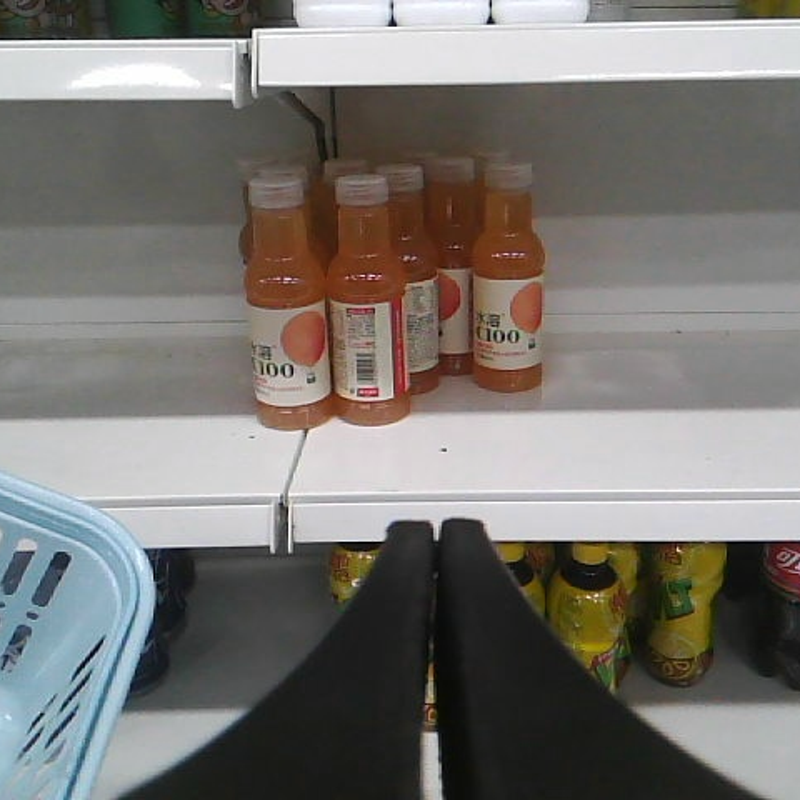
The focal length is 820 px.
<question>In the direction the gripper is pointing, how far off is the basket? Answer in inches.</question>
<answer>About 8.7 inches.</answer>
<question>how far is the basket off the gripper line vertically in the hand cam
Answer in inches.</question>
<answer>Down 6.2 inches.</answer>
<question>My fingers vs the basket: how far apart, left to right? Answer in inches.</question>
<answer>Left 7.2 inches.</answer>
